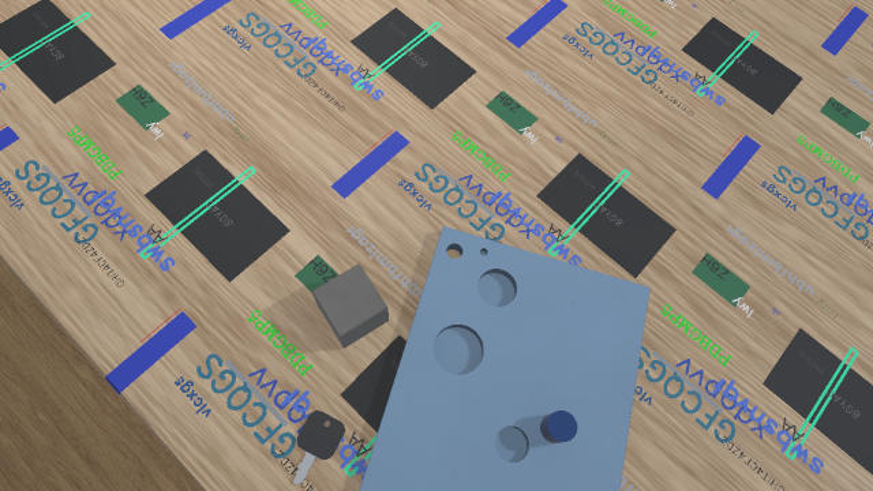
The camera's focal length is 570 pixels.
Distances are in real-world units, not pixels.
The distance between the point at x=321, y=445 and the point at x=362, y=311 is 85 mm.
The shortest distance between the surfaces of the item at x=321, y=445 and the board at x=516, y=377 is 20 mm.
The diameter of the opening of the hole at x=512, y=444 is 21 mm.
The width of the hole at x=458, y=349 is 33 mm.
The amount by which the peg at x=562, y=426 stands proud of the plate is 18 mm.
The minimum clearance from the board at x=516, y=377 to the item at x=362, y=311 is 16 mm.
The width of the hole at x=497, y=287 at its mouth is 27 mm.
